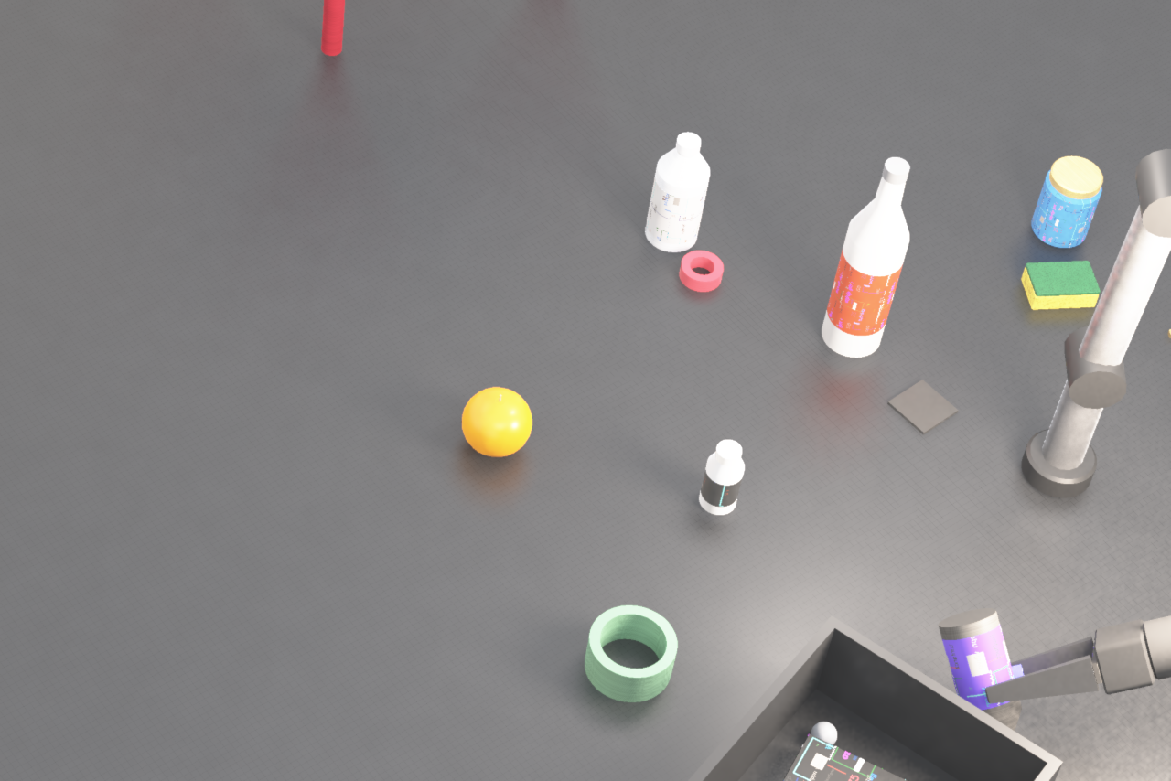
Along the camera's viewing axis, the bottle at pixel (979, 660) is 10.2 feet out.
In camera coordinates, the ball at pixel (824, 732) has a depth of 10.3 feet.
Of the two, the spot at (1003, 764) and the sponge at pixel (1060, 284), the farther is the sponge at pixel (1060, 284).
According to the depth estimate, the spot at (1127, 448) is 11.6 feet from the camera.
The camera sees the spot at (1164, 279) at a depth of 12.2 feet.
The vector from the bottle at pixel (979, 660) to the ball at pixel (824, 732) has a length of 0.6 feet.
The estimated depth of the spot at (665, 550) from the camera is 10.9 feet.
